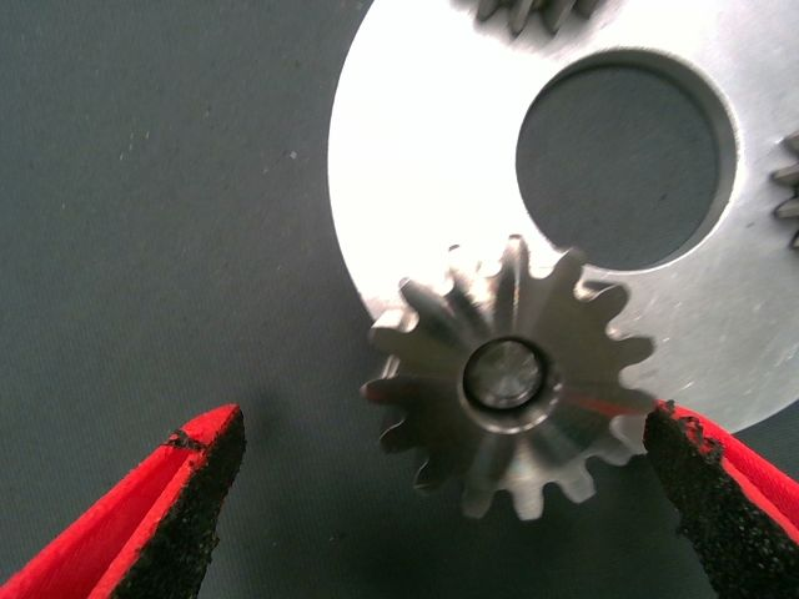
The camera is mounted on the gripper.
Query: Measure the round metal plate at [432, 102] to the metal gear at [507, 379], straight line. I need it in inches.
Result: Around 2.7 inches.
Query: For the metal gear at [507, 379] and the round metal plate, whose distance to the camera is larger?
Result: The round metal plate.
